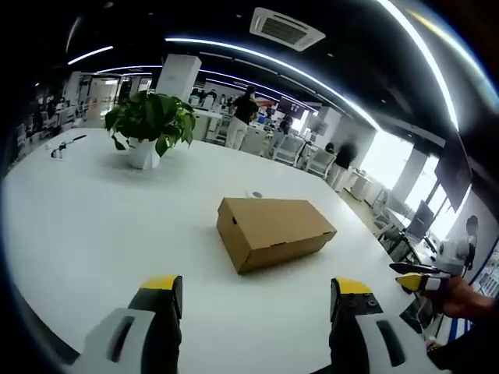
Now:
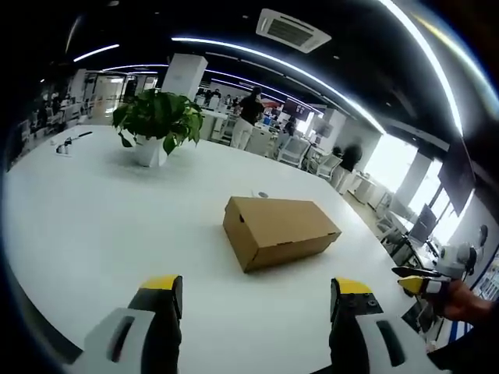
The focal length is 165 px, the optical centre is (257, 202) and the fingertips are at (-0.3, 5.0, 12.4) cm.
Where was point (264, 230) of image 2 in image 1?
[257, 231]
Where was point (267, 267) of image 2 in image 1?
[261, 269]
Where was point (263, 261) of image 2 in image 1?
[256, 263]
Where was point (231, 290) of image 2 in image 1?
[225, 292]
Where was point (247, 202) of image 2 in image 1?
[240, 203]
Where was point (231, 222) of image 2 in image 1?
[225, 224]
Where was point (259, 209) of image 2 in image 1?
[252, 210]
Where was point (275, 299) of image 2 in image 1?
[270, 300]
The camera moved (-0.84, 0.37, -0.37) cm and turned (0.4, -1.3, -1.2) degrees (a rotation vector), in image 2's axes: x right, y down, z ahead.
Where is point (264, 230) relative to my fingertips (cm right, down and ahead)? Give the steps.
In image 1: (257, 231)
Lens distortion: small
With the camera's turn undone = (257, 231) rotated by (-0.4, 1.3, 1.2) degrees = (260, 232)
Disparity in x = 260 - 264 = -4 px, too small to triangulate
Depth by eye ~ 32.3 cm
Right of the camera ~ 1.5 cm
Down from the camera ~ 5.4 cm
Offset = (right, down, depth) - fingertips = (1.5, 5.4, 32.3) - (-0.3, 5.0, 12.4) = (1.8, 0.4, 19.9) cm
Is that point where the fingertips would close? no
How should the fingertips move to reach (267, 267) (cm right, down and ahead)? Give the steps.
In image 1: (261, 269)
Lens distortion: small
With the camera's turn undone = (261, 269) rotated by (-0.4, 1.3, 1.2) degrees = (263, 271)
Disparity in x = 263 - 267 = -4 px, too small to triangulate
Depth by eye ~ 36.1 cm
Right of the camera ~ 2.5 cm
Down from the camera ~ 15.1 cm
Offset = (right, down, depth) - fingertips = (2.5, 15.1, 36.1) - (-0.3, 5.0, 12.4) = (2.8, 10.1, 23.7) cm
Is that point where the fingertips would close? no
